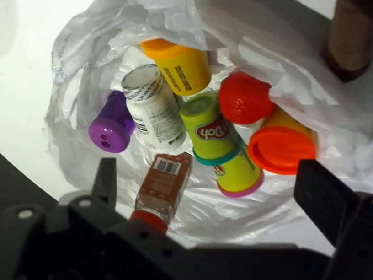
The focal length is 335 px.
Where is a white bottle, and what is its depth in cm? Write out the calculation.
Location: (155, 112)
Edge pixels: (138, 66), (170, 152)
Apparent span = sqrt((170 - 138)**2 + (152 - 66)**2) = 92 px
Actual span ~ 9.1 cm
Distance = focal length * actual span / apparent span = 335 * 9.1 / 92 = 33.1 cm
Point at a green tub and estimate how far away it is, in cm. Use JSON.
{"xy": [211, 135], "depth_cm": 30.1}
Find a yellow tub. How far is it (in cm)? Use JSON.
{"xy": [181, 69], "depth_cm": 25.7}
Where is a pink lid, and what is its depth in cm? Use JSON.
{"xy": [241, 193], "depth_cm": 34.0}
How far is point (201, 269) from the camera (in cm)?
7.6
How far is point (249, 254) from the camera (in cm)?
9.3
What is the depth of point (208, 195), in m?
0.41
